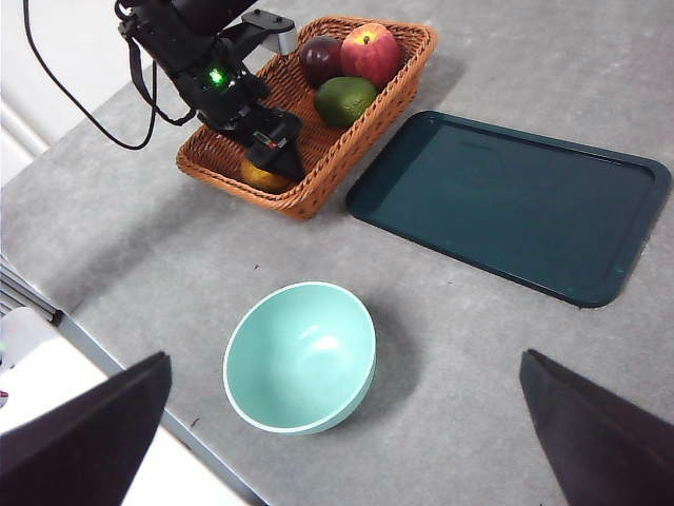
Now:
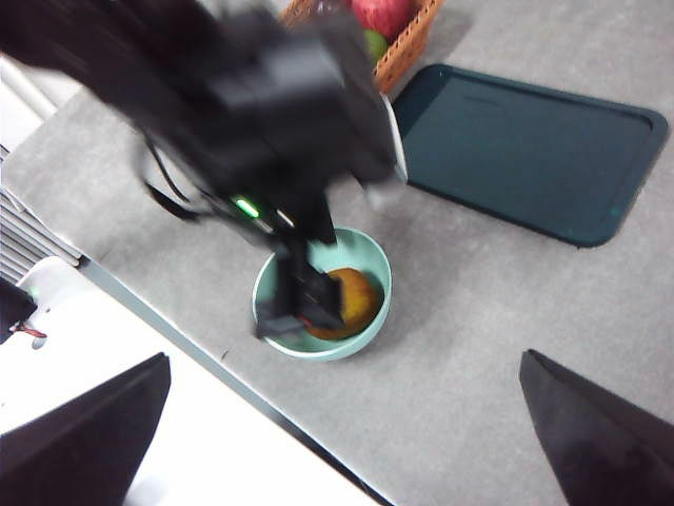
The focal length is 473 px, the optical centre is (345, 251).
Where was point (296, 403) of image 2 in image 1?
[270, 481]
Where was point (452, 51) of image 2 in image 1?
[443, 98]
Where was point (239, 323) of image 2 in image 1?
[212, 386]
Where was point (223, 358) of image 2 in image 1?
[193, 426]
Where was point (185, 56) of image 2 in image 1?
moved
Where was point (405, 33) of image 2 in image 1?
[395, 80]
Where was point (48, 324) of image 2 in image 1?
[12, 382]
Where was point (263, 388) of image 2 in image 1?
[235, 463]
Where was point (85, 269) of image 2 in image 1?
[59, 324]
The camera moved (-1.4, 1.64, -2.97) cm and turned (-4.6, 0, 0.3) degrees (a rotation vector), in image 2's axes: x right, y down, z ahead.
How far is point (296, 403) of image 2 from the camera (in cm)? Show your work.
Match in image 1: (270, 481)
Lens distortion: small
Without the rotation = (270, 481) rotated by (4.6, 0, -0.3) degrees = (274, 436)
Shift in y = 436 − 403 = 33 px
Pixels from centre = 436 − 251 = 185 px
Depth = (focal length × move down − pixels from centre × move ahead) ÷ shift = (473 × 1.64 − 185 × (-2.97)) ÷ 33 = (775.72 − (-549.45)) ÷ 33 = 1325.17 ÷ 33 = 40.2 cm
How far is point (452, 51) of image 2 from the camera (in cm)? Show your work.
Match in image 1: (443, 98)
Lens distortion: small
Without the rotation = (443, 98) rotated by (4.6, 0, -0.3) degrees = (445, 54)
Shift in x = 445 − 452 = -7 px, too small to triangulate
Depth by eye ≈ 57.4 cm
